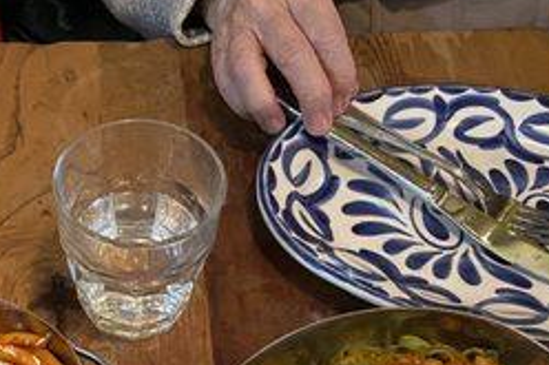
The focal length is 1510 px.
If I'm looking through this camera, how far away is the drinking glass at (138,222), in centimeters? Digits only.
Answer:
74.8
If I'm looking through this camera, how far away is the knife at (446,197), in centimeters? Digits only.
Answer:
74.6
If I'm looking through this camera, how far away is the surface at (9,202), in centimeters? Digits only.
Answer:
78.1
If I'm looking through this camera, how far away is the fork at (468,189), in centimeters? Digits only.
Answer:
76.0
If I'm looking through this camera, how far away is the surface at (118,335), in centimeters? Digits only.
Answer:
71.8
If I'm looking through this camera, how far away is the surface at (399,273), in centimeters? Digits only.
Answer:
72.6
